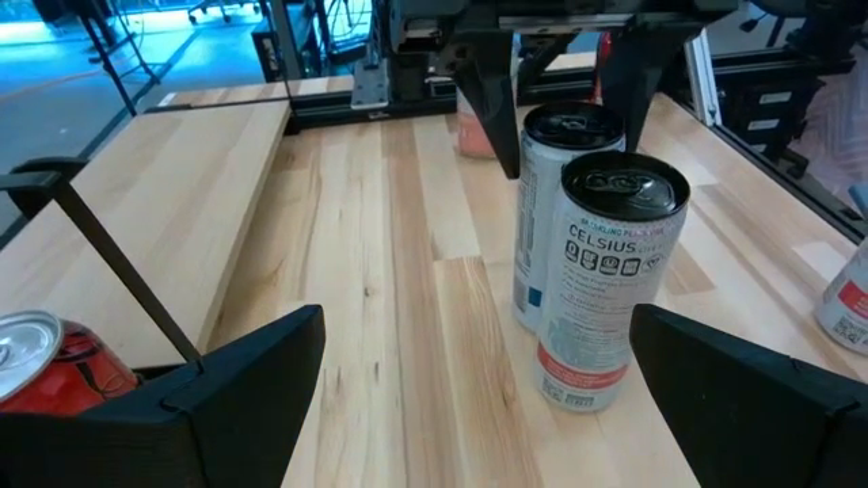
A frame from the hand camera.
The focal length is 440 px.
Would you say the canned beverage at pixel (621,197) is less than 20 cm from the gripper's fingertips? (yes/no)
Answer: Yes
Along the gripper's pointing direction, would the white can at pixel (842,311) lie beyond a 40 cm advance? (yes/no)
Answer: No
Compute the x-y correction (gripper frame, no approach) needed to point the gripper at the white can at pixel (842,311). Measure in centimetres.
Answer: 28.4 cm to the right, 9.5 cm down
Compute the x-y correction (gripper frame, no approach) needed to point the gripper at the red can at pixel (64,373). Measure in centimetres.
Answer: 16.7 cm to the left, 5.6 cm down
